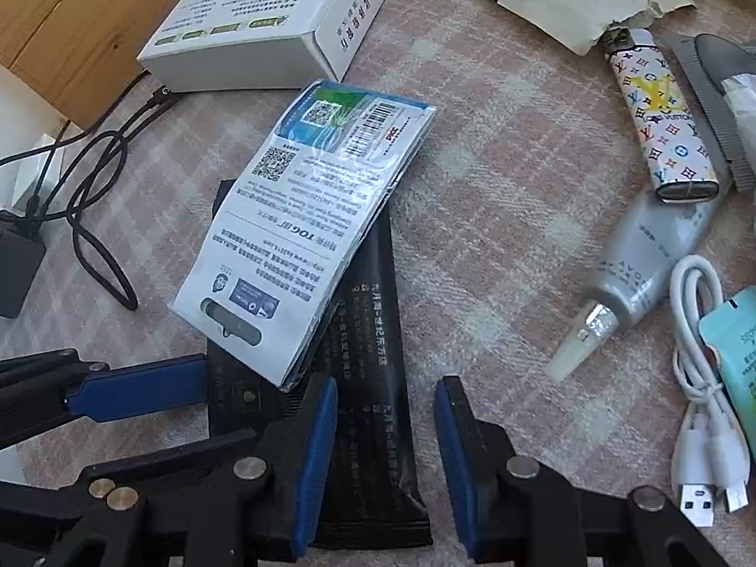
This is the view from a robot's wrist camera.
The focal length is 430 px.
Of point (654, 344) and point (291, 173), point (291, 173) is higher.
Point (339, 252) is 2 centimetres above the work surface.
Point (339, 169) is 2 centimetres above the work surface.
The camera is 13 centimetres above the work surface.
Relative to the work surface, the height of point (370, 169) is 2 centimetres.
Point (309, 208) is 2 centimetres above the work surface.
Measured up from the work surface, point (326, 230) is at 2 centimetres.
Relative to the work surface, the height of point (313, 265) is 2 centimetres.
